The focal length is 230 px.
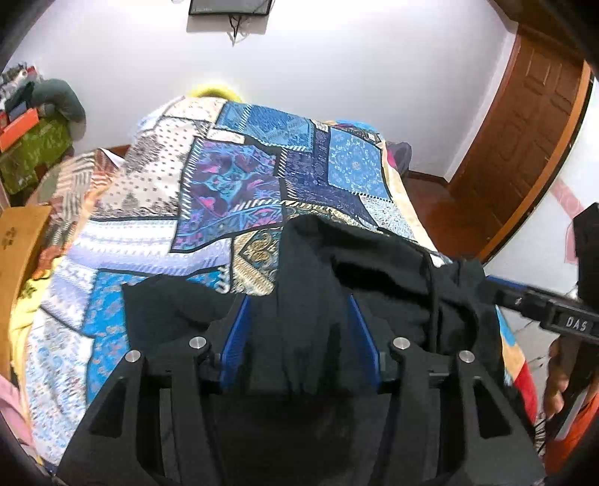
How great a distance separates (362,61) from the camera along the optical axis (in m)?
1.002

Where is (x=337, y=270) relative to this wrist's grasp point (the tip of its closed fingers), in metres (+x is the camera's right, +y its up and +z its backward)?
(0.032, 0.009, -0.066)

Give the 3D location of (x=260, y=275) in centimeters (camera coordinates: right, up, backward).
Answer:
(-4.9, -4.2, -27.5)

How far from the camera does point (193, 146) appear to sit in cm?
41.7

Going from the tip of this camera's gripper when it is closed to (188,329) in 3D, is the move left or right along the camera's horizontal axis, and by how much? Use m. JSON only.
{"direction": "left", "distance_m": 0.119}

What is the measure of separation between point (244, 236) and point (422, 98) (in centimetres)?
166.5

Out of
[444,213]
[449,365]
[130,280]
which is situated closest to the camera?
[449,365]

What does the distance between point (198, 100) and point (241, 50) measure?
2.338ft

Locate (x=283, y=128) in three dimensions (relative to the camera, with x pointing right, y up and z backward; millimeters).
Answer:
(-43, 293, -545)

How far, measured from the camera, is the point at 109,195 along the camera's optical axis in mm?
338

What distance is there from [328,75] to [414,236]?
3.585ft

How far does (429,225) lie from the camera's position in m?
1.422

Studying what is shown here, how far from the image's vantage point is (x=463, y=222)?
1.594 meters

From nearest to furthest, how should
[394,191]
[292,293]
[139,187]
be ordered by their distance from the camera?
[292,293]
[139,187]
[394,191]

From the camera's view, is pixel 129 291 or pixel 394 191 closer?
pixel 129 291

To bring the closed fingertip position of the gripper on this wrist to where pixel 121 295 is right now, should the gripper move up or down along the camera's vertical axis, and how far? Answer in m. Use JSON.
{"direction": "down", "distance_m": 0.048}

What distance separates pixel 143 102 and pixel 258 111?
93.4 cm

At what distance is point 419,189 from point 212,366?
201.1cm

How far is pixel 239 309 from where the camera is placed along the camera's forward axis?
0.097 m

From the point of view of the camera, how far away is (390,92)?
3.898 ft

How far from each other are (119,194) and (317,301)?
426 mm

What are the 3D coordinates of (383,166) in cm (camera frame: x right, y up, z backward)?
(25.9, 23.1, -65.9)

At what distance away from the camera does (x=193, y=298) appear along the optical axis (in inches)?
8.60

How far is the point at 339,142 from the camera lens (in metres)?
0.586

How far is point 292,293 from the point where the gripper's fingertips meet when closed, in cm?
3.3

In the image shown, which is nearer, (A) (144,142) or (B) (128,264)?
(B) (128,264)

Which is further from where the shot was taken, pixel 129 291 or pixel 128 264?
pixel 128 264
